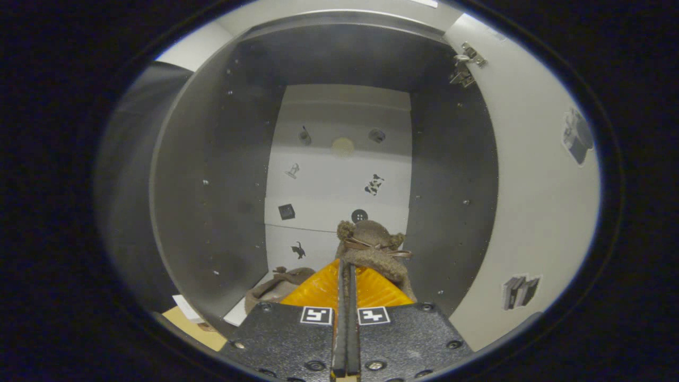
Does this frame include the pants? no
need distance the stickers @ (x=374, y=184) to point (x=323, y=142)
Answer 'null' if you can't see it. 16.1 cm
